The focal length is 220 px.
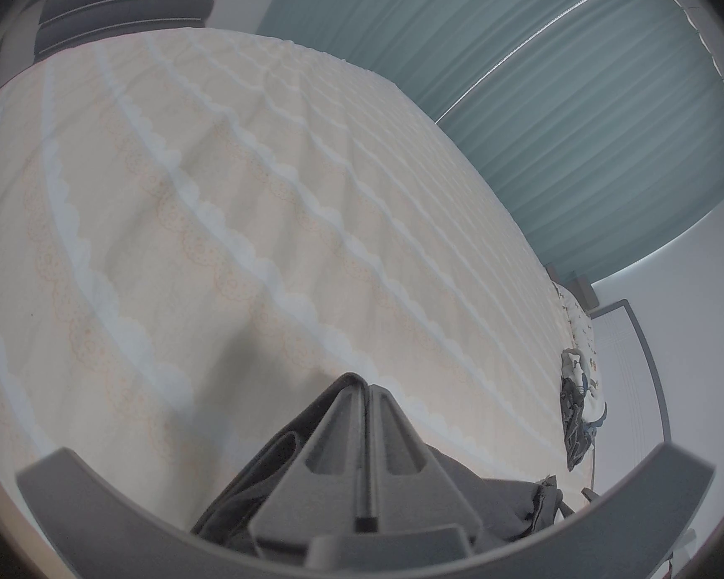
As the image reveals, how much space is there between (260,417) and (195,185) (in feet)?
0.482

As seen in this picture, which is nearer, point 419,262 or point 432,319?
point 432,319

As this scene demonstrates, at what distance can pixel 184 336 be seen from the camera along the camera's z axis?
86mm

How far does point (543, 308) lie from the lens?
1.935 ft

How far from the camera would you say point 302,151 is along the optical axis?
185mm

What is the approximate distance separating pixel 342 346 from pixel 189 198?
13.7 centimetres

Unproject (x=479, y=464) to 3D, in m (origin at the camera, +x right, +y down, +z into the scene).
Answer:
(0.117, 0.178, 0.166)

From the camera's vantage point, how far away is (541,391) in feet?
1.114

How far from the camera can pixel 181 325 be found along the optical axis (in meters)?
0.087

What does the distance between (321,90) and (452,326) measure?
0.422 meters

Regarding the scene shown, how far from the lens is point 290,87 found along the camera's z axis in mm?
230

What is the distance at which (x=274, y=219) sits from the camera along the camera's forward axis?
142mm

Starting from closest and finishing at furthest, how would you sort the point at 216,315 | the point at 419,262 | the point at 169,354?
the point at 169,354
the point at 216,315
the point at 419,262

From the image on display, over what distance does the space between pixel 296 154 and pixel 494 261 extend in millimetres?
417

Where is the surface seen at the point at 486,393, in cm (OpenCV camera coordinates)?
(14.2, 12.1, 21.4)

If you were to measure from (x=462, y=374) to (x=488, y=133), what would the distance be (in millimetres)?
1452

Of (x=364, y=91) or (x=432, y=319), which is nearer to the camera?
(x=432, y=319)

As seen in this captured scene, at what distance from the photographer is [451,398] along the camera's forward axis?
177 mm

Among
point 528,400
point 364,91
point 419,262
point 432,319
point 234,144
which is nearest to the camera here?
point 234,144

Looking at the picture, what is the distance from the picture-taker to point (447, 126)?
1068 millimetres

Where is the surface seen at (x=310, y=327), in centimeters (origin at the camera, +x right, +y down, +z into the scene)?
(-3.1, 2.3, 12.9)

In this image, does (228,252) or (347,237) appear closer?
(228,252)

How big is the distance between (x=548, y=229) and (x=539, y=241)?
10.8 cm
